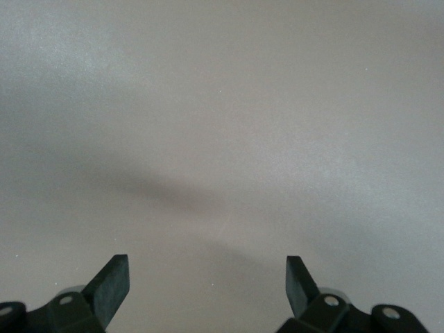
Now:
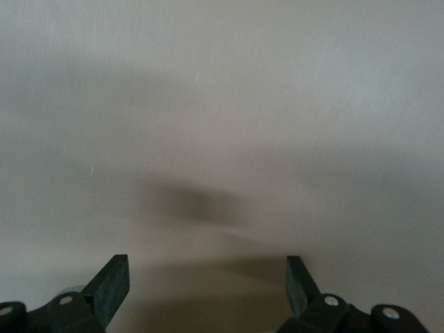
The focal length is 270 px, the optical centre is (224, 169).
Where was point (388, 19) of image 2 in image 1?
[346, 257]
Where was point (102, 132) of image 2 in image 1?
[134, 315]
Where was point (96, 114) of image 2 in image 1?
[132, 303]
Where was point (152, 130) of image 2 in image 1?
[173, 317]
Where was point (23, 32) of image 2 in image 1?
[92, 246]
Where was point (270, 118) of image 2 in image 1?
[262, 314]
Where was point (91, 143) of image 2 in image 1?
[124, 323]
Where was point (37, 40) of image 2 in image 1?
[100, 251]
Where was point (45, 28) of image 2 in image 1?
[108, 245]
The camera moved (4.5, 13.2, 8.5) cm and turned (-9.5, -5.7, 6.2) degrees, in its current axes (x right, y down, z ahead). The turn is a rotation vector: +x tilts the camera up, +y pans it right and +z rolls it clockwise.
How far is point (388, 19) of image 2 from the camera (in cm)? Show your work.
Match in image 1: (346, 257)
Lens distortion: small
Without the rotation = (346, 257) rotated by (9.5, 5.7, -6.2) degrees = (382, 198)
Disparity in y = 198 - 19 = 179 px
Pixels from centre = 198 - 169 = 29 px
Depth = (focal length · move down - pixels from centre · move ahead) / disparity = (270 · 13.2 - 29 · 8.5) / 179 = (3564 - 246.5) / 179 = 3317.5 / 179 = 18.5 cm
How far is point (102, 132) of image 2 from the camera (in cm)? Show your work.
Match in image 1: (134, 315)
Lens distortion: small
Without the rotation = (134, 315) rotated by (9.5, 5.7, -6.2) degrees = (181, 265)
Disparity in y = 265 - 132 = 133 px
Pixels from centre = 265 - 169 = 96 px
Depth = (focal length · move down - pixels from centre · move ahead) / disparity = (270 · 13.2 - 96 · 8.5) / 133 = (3564 - 816) / 133 = 2748 / 133 = 20.7 cm
